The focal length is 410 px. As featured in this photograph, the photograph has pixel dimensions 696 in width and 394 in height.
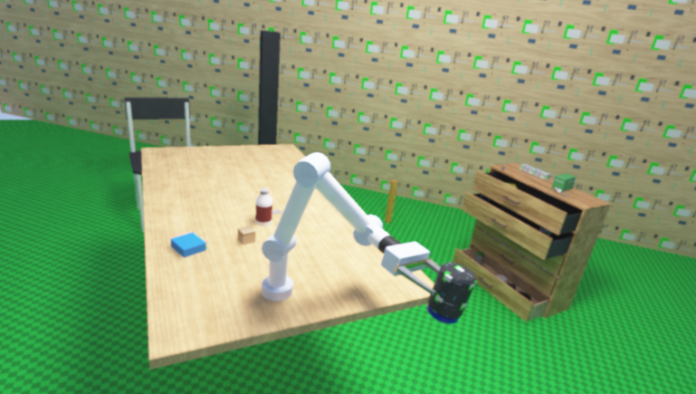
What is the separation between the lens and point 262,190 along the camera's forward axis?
1441mm

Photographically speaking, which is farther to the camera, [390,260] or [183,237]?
[183,237]

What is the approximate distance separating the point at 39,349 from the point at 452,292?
6.488 feet

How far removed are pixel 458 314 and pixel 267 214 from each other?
786 millimetres

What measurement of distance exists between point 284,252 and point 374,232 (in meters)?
0.239

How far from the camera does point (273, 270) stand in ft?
3.551

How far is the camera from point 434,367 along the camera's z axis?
80.15 inches

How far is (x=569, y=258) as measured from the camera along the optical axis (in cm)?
232.1

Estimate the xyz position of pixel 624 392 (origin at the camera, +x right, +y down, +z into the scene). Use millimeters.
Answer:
(1370, 968, 2006)

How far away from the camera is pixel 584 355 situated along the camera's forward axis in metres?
2.219

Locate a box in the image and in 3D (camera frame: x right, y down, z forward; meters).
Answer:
(188, 245), at (-0.482, 0.146, 1.258)

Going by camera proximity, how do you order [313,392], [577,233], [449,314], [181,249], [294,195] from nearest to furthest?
1. [449,314]
2. [294,195]
3. [181,249]
4. [313,392]
5. [577,233]

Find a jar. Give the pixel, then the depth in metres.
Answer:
[451, 293], 0.892 metres

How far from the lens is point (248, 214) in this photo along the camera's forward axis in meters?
1.545

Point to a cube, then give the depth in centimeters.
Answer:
[246, 235], 133.4 centimeters

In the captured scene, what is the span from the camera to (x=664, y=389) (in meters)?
2.053

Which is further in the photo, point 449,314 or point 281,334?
point 281,334

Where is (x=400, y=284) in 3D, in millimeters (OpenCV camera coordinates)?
(157, 264, 1231)

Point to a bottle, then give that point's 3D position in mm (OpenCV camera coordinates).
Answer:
[263, 208], at (-293, 42, 1444)

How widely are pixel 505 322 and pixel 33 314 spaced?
8.281ft

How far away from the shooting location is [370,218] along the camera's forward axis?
1.134 metres
